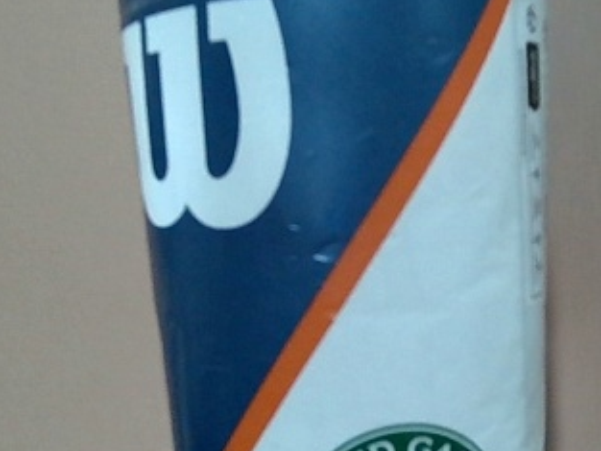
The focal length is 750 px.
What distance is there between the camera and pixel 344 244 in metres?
0.104

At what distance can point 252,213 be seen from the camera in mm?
107

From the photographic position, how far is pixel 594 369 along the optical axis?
0.247 m

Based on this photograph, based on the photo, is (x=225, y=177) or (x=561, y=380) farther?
(x=561, y=380)

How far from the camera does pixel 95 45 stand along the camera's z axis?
11.78 inches

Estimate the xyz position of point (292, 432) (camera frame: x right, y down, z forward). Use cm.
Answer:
(-0.1, 3.0, 10.9)

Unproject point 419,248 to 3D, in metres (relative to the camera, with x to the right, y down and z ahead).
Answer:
(0.017, 0.003, 0.104)

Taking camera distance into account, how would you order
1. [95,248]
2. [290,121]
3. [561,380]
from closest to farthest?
[290,121]
[561,380]
[95,248]

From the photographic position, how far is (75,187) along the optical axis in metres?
0.297

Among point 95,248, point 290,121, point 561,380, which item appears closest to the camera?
point 290,121

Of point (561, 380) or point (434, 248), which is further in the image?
point (561, 380)

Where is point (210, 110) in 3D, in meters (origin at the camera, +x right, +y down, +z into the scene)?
(-0.012, -0.016, 0.107)

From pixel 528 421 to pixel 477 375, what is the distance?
0.014 meters

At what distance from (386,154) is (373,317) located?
2.3cm

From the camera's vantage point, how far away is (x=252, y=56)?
10.4cm

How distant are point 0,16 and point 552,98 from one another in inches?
8.29

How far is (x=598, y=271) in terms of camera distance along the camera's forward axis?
0.250 metres

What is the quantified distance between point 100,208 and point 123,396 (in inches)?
2.78

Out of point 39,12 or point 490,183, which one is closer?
point 490,183

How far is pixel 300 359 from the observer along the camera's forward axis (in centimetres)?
10.7

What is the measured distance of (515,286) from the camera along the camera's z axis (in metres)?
0.108

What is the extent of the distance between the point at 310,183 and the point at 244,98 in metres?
0.014
